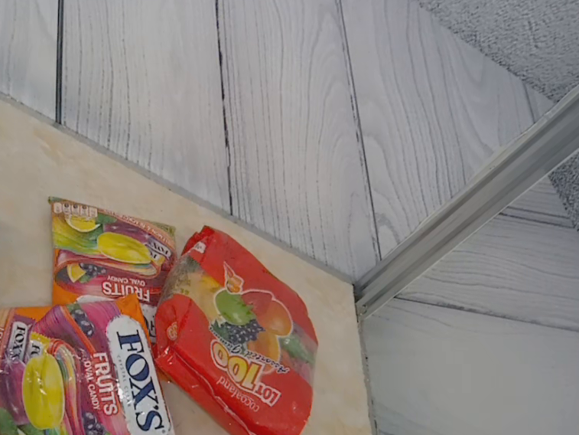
the surface at (425,211) vs the surface at (21,40) farther: surface at (425,211)
measured depth of the surface at (265,311) (centimetres): 44.6
the surface at (452,70) distance to camera (centimetres): 58.3
estimated depth of the surface at (369,217) (centimetres): 66.1
